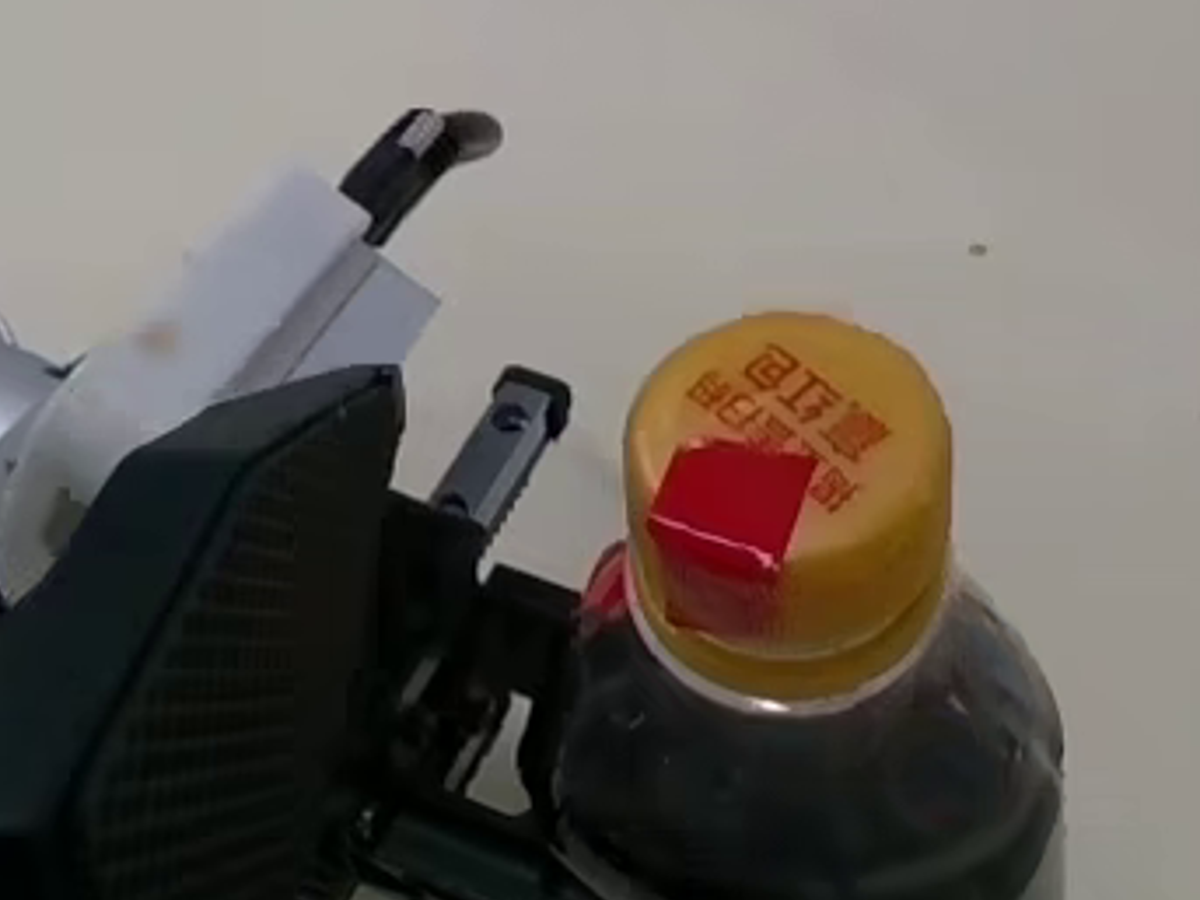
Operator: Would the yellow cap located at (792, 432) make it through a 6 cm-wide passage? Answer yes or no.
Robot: Yes.
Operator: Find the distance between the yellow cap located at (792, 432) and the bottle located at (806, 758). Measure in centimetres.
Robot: roughly 3.8 cm
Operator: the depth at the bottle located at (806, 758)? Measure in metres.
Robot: Its depth is about 0.141 m.
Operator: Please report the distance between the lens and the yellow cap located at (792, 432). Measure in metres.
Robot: It's roughly 0.127 m from the lens.
